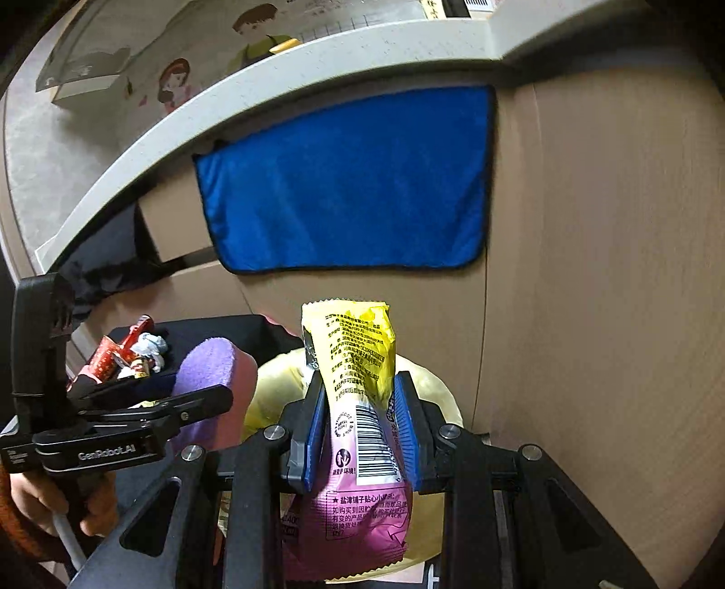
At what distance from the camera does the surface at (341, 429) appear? 8.7 cm, roughly.
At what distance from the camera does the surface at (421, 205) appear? 29.7 cm, roughly.
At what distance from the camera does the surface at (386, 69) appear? 20.2 cm, roughly.
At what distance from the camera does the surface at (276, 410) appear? 27.5 cm, roughly.
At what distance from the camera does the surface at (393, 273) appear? 36.0 cm, roughly.
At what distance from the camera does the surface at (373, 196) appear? 29.9 cm, roughly.
